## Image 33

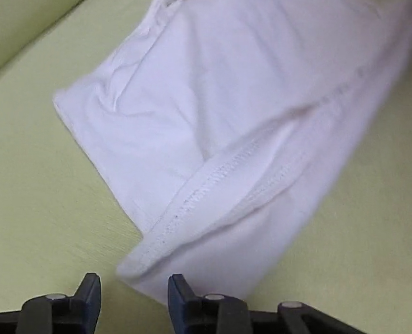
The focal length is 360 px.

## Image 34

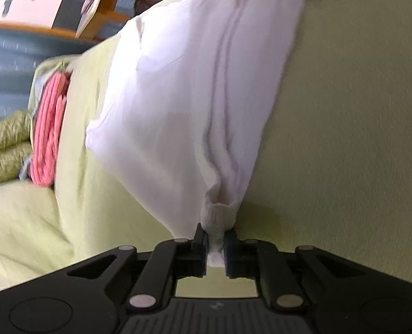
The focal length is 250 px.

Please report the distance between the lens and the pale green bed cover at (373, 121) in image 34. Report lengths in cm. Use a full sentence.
Seen from the camera, the pale green bed cover at (373, 121) in image 34 lies at a depth of 9.0 cm.
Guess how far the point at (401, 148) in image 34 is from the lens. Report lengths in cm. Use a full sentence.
Relative to the camera, the point at (401, 148) in image 34 sits at a depth of 7.9 cm.
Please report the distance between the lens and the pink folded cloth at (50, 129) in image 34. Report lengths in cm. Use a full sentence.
The pink folded cloth at (50, 129) in image 34 sits 76.5 cm from the camera.
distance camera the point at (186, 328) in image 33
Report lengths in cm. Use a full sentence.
The point at (186, 328) in image 33 sits 10.3 cm from the camera.
